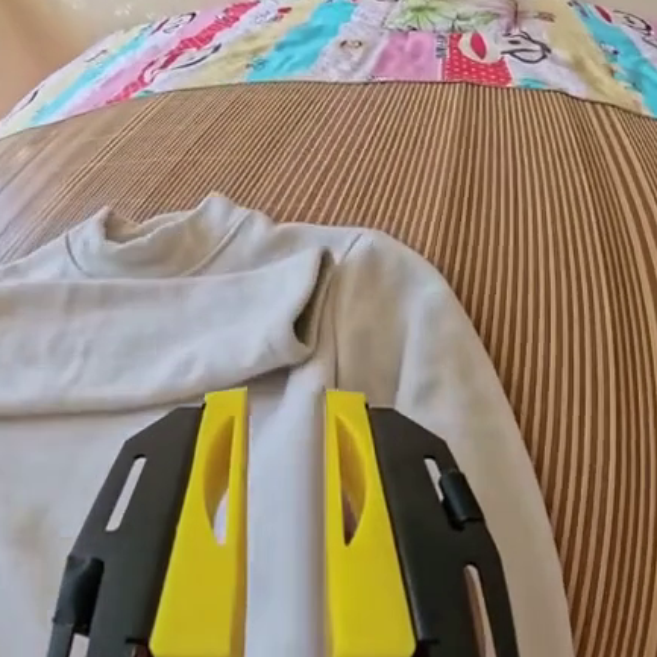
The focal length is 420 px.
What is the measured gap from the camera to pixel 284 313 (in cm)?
30.2

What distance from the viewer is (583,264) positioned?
1.127 ft

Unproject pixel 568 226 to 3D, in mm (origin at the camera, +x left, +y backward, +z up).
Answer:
(-229, -376, 103)

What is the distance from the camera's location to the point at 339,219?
0.414 m

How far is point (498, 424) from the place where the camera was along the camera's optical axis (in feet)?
0.812

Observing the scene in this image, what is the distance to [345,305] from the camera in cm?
30.9

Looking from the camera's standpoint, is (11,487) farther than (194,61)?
No

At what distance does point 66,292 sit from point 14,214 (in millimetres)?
371

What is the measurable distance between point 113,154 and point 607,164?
706 millimetres

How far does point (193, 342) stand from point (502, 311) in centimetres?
24.3

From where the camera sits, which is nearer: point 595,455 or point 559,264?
point 595,455

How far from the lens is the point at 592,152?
463 millimetres

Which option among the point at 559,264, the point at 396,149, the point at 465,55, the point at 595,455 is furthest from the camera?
the point at 465,55

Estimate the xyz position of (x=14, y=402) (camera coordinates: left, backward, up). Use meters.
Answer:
(0.274, -0.303, -0.055)

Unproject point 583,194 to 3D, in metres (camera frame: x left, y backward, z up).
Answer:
(-0.268, -0.403, 0.148)

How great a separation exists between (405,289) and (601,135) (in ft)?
1.412

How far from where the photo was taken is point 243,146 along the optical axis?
0.546m

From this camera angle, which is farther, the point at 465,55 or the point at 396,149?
the point at 465,55

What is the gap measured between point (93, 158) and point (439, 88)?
0.558m

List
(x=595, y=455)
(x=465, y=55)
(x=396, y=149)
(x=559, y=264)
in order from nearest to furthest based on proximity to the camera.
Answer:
1. (x=595, y=455)
2. (x=559, y=264)
3. (x=396, y=149)
4. (x=465, y=55)

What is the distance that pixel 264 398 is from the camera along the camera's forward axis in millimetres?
282

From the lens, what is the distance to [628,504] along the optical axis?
223 mm

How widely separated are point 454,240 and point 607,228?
0.164m
